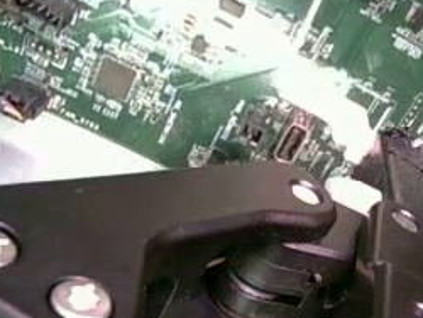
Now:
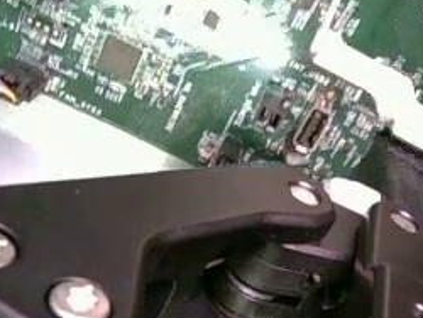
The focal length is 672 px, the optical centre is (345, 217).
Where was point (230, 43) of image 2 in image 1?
[217, 65]
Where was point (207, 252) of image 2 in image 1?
on the gripper
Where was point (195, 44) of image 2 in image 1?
[184, 66]
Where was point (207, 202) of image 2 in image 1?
on the gripper
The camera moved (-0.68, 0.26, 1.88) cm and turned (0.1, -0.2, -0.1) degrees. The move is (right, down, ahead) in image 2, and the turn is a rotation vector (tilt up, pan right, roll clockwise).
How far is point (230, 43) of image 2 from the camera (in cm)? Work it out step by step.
Same point in image 1: (217, 65)
Lens distortion: small
With the camera's turn undone = (217, 65) rotated by (-0.1, 0.2, 0.1) degrees = (220, 66)
Disparity in y = 66 - 43 = 23 px
Pixels from centre = 66 - 217 = -151 px
Depth = (focal length · move down - pixels from centre · move ahead) / disparity = (672 · 0.26 - (-151) · 1.88) / 23 = (174.72 - (-283.88)) / 23 = 458.6 / 23 = 19.9 cm
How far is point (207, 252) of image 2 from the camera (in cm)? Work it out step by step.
Same point in image 1: it moves with the camera, so can't triangulate
Estimated depth ≈ 9.9 cm
